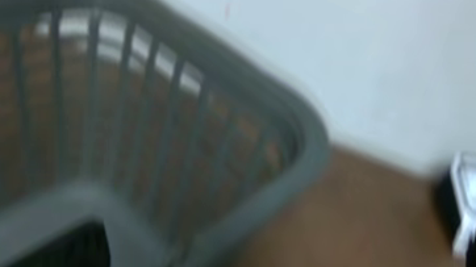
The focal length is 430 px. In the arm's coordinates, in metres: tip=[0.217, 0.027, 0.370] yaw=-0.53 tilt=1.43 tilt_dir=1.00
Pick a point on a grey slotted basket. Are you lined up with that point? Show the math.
Grey slotted basket: pixel (62, 111)
Going straight down, the gripper lands: below the picture
Gap right in the picture ≈ -0.173 m
Gap up in the picture ≈ 0.310 m
Picture right, in the arm's axes = (cos(yaw), sin(yaw)) = (cos(-0.53), sin(-0.53)) = (0.863, -0.506)
Picture up, in the arm's axes = (-sin(yaw), cos(yaw)) = (0.506, 0.863)
Move = gap right × picture right + gap up × picture up = -0.173 × (0.863, -0.506) + 0.310 × (0.506, 0.863) = (0.008, 0.355) m
Target = tip + move = (0.217, 0.027) + (0.008, 0.355) = (0.225, 0.382) m
Length of the move = √(0.008² + 0.355²) = 0.355 m
Lined up (within 0.02 m)? 0.355 ≥ 0.02, so no
